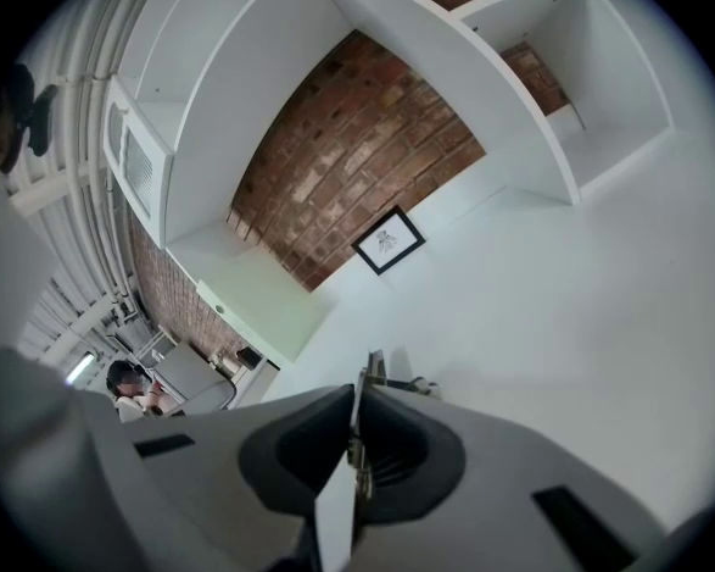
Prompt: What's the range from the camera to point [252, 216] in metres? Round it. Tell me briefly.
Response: The depth of point [252, 216] is 0.62 meters.

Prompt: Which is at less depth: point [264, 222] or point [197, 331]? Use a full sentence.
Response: When point [264, 222] and point [197, 331] are compared by distance to the camera, the closer is point [264, 222].

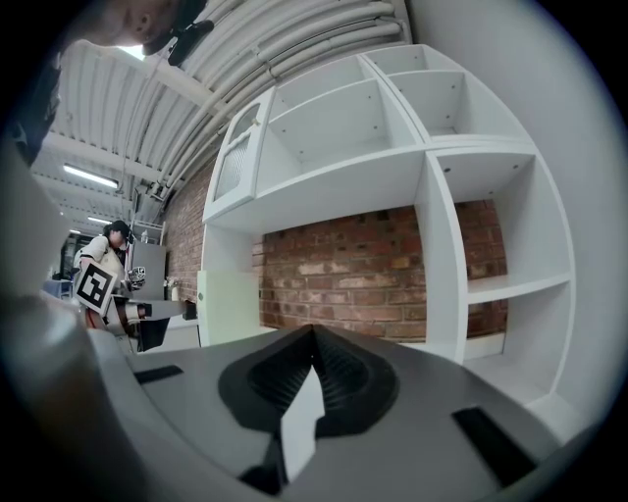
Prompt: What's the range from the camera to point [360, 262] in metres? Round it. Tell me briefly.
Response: The depth of point [360, 262] is 0.53 meters.

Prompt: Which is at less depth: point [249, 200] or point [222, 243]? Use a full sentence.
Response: When point [249, 200] and point [222, 243] are compared by distance to the camera, the closer is point [249, 200].

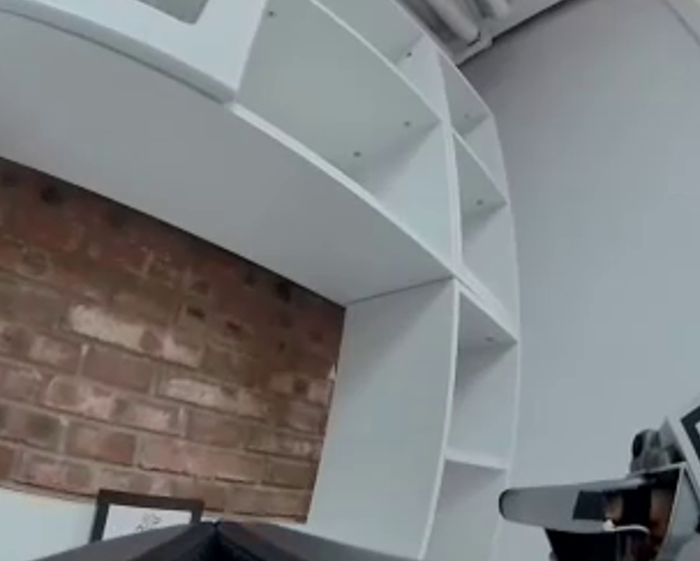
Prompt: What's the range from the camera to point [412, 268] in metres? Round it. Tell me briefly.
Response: The depth of point [412, 268] is 0.57 meters.

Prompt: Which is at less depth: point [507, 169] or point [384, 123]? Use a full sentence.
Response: When point [507, 169] and point [384, 123] are compared by distance to the camera, the closer is point [384, 123].

